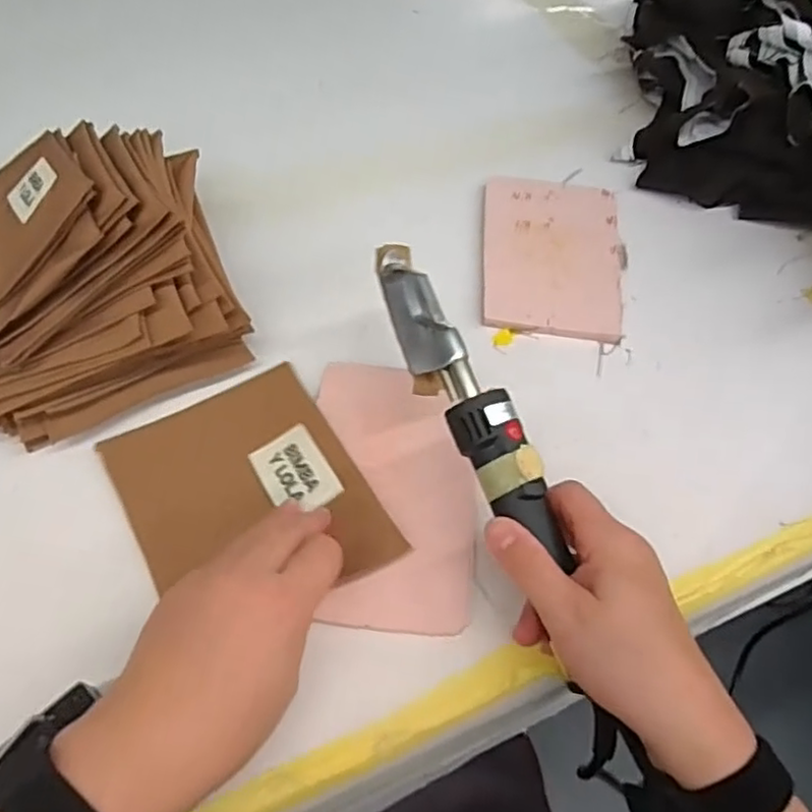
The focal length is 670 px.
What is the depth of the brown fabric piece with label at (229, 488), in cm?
41.5
